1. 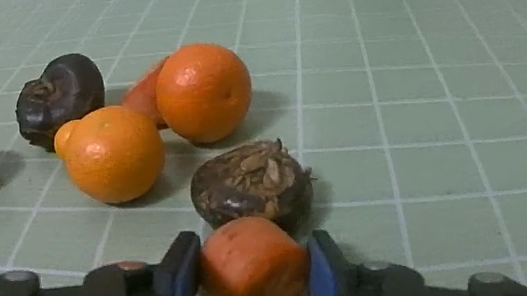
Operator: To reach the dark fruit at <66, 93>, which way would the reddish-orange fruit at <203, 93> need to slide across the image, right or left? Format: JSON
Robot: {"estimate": "left"}
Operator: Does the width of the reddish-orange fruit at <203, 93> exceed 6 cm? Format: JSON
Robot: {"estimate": false}
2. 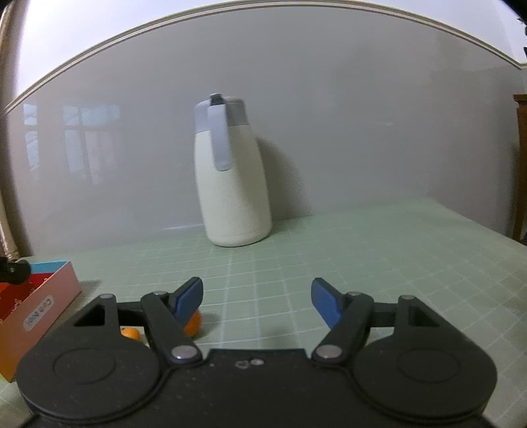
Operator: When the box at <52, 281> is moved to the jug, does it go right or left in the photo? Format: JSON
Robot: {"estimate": "right"}
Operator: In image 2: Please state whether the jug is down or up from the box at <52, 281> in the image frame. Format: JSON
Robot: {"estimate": "up"}
